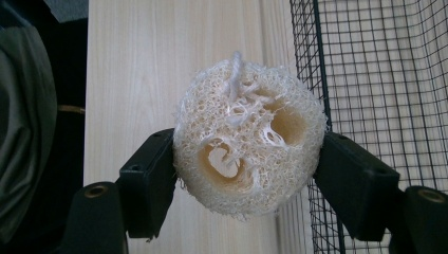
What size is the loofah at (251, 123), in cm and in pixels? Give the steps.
True size ≈ 5.7 cm
Opposite edges: (221, 213), (271, 68)
Size in pixels = √((271 − 221)² + (213 − 68)²) = 153 px
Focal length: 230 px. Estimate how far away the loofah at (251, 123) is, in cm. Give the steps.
Depth = focal length × true size / size in pixels = 230 × 5.7 / 153 = 8.6 cm
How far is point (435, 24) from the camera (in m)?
0.261
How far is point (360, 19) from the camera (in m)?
0.266
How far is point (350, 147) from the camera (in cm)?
7.8
